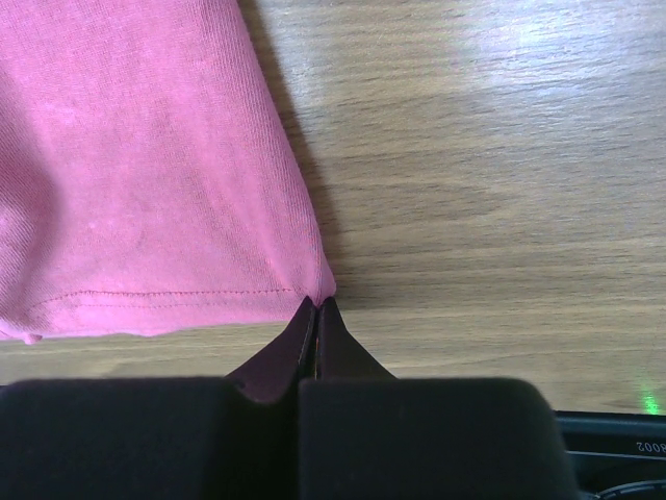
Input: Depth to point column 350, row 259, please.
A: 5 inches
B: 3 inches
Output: A
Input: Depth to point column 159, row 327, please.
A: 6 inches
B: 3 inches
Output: A
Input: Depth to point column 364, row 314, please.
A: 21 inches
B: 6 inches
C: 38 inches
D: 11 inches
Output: B
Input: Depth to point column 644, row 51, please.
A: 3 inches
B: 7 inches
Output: A
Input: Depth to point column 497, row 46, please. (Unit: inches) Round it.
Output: 3 inches.
